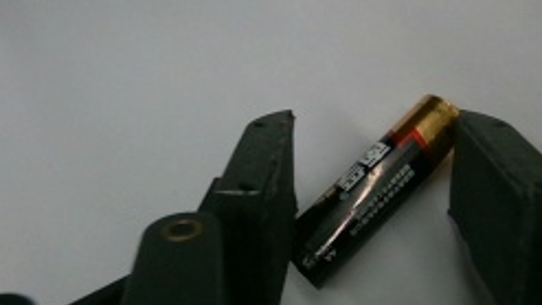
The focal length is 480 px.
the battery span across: 1.3 centimetres.
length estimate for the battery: 4.6 centimetres.
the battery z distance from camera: 9.9 centimetres.
